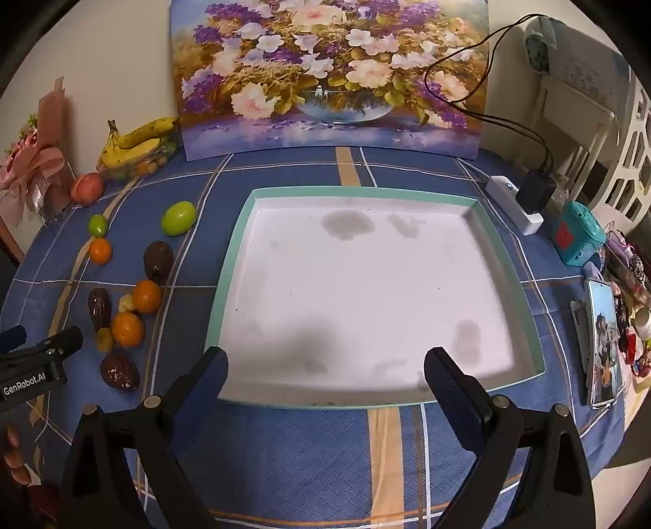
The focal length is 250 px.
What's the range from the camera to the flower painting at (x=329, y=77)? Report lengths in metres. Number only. 0.318
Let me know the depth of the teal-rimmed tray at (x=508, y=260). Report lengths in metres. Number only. 0.223
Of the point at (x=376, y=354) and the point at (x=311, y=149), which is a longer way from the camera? point at (x=311, y=149)
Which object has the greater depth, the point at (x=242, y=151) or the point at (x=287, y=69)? point at (x=242, y=151)
